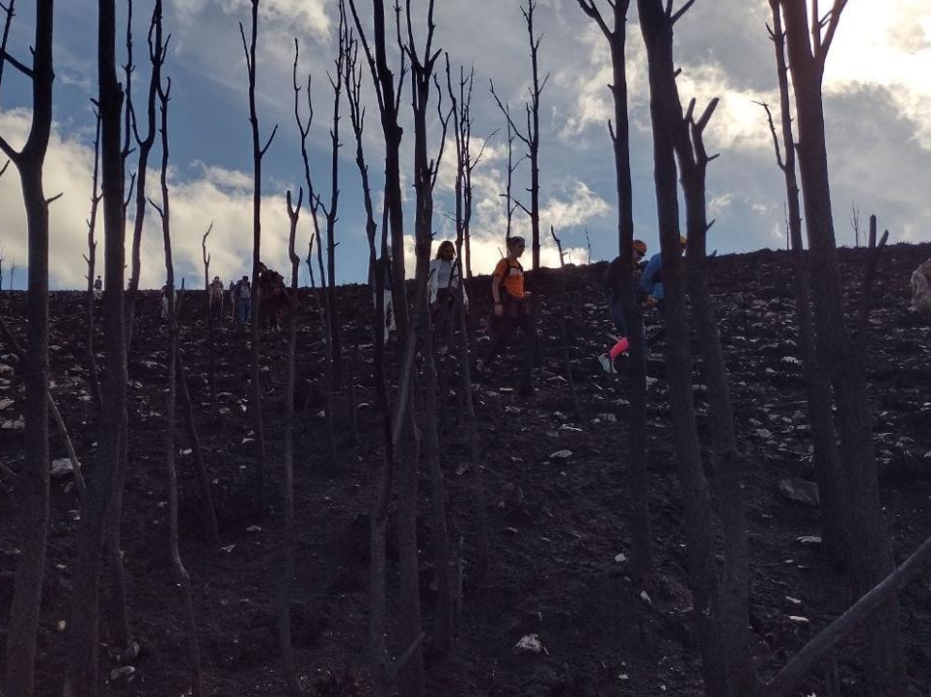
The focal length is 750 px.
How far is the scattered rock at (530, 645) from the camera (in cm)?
450.8
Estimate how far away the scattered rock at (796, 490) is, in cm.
658.6
